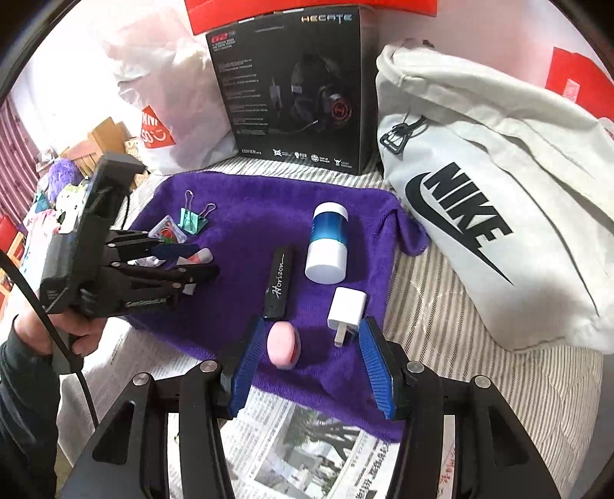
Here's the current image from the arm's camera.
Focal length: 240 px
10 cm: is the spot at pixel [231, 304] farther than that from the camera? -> yes
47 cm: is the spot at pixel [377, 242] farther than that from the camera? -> no
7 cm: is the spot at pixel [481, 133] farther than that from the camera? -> yes
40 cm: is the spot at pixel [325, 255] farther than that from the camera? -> no
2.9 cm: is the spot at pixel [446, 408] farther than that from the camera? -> yes
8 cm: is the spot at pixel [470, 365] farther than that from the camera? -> yes
